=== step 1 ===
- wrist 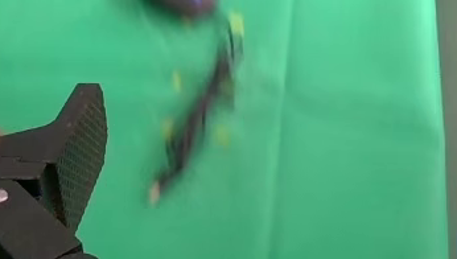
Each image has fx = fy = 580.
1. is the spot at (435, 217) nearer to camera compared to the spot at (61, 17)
Yes
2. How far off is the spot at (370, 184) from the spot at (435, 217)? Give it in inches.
2.4 inches
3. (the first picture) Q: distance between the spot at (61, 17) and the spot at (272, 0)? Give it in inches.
9.3 inches
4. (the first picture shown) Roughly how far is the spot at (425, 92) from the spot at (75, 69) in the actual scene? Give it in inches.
14.1 inches
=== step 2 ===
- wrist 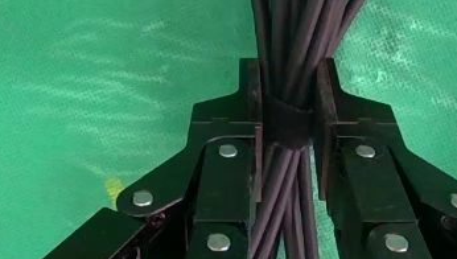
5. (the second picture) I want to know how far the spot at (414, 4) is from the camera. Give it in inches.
6.7 inches
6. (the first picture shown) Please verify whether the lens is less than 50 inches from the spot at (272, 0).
Yes
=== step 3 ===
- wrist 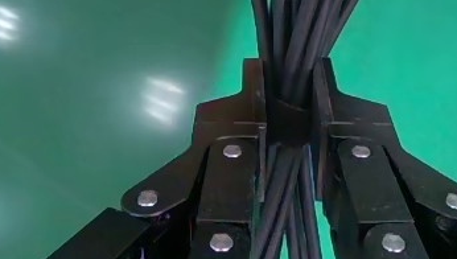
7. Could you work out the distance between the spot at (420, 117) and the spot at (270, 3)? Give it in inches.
8.7 inches
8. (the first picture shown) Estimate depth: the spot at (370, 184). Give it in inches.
20.3 inches
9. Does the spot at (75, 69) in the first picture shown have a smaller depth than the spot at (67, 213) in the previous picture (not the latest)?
No
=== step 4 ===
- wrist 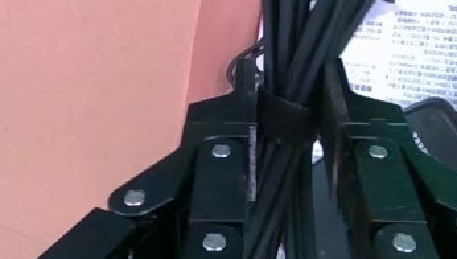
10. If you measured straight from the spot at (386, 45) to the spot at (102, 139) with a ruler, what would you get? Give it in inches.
7.0 inches
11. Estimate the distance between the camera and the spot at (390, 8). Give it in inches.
10.9 inches
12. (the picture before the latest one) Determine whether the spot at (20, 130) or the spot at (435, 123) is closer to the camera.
The spot at (435, 123)
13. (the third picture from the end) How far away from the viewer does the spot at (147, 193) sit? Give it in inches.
4.4 inches
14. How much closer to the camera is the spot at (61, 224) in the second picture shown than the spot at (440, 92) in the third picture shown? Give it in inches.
5.8 inches
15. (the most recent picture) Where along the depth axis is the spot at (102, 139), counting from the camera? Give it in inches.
13.9 inches
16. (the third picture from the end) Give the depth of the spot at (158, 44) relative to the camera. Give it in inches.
6.9 inches
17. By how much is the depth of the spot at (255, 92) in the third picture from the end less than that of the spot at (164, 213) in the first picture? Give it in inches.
14.5 inches
